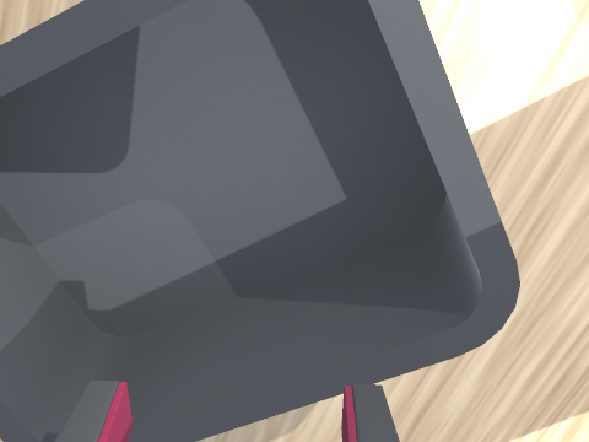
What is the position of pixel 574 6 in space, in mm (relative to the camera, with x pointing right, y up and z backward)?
(60, 46, -138)

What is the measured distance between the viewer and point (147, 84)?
0.147m

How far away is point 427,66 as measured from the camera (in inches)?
3.98

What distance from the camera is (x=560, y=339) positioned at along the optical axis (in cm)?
17.9

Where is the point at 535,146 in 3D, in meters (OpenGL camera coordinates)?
(0.057, 0.018, -0.153)

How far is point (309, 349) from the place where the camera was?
140 mm

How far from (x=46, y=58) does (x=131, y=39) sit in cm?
4.2

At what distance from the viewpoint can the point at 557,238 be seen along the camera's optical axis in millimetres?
164

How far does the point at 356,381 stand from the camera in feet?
0.433

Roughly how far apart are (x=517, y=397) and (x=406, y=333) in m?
0.080

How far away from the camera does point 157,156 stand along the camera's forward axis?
15.6 centimetres

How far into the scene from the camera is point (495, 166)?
156 millimetres

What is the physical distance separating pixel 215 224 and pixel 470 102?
0.068 m

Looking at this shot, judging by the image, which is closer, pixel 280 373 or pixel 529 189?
pixel 280 373

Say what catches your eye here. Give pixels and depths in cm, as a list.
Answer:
- tray (196,214): 16.3 cm

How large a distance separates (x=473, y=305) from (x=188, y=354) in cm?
7.3
